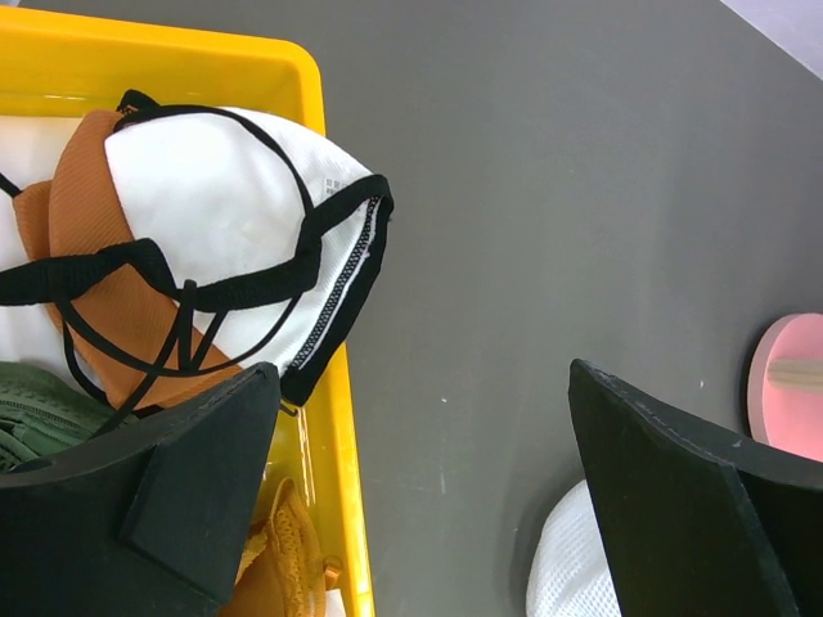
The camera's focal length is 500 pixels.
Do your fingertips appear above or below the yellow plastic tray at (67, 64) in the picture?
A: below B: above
A: below
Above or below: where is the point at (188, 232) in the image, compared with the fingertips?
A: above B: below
A: above
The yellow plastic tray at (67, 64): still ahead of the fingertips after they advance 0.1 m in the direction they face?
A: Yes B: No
A: Yes
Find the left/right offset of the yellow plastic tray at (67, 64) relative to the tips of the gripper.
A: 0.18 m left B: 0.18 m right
A: 0.18 m left
